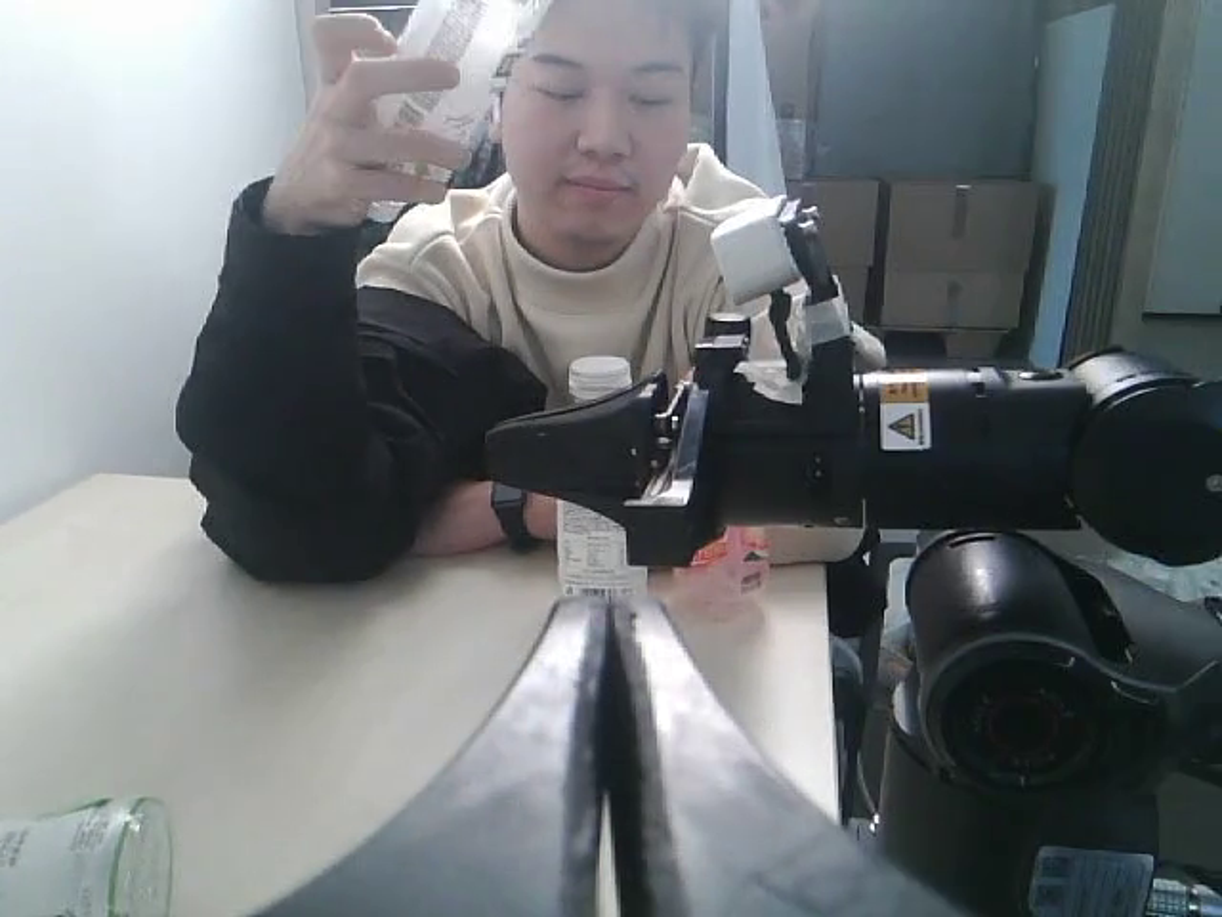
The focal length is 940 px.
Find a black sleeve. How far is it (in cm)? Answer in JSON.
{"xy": [337, 402], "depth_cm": 57.7}
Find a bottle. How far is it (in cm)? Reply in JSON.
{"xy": [592, 545], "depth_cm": 59.8}
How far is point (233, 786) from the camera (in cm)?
49.7
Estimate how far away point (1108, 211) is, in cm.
255.5
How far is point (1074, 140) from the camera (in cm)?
263.7
